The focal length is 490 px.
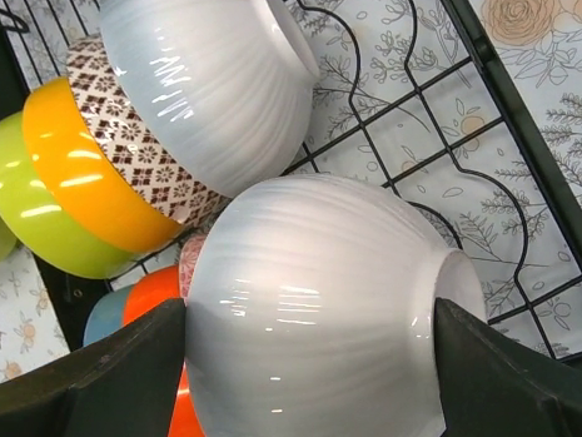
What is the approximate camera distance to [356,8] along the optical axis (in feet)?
0.991

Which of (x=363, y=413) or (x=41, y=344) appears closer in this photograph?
(x=363, y=413)

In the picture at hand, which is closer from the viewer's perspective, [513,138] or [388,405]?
[388,405]

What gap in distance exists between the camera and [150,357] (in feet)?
0.371

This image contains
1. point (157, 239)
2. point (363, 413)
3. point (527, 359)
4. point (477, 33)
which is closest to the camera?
point (527, 359)

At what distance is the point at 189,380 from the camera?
5.82 inches

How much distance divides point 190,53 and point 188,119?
0.027m

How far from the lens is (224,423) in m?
0.139

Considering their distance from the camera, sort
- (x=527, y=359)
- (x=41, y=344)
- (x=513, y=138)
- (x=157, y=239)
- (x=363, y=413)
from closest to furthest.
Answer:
1. (x=527, y=359)
2. (x=363, y=413)
3. (x=513, y=138)
4. (x=157, y=239)
5. (x=41, y=344)

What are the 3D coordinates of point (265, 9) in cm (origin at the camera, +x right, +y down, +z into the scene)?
(-1.1, -9.1, 22.1)

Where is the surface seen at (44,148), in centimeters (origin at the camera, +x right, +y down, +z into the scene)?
(-11.9, -3.4, 24.5)

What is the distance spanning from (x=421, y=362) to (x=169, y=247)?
25.5 centimetres

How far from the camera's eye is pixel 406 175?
10.51 inches

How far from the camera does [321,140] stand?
0.311 meters

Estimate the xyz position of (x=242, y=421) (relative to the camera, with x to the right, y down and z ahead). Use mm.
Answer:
(-14, 57, 136)

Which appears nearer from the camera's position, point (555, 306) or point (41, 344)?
point (555, 306)

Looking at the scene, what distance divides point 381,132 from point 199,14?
130mm

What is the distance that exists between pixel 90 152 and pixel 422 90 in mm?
171

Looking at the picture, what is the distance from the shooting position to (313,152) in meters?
0.288

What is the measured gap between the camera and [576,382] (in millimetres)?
80

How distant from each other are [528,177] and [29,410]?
0.262m

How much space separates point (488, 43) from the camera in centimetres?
21.0

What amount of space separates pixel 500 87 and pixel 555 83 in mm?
54
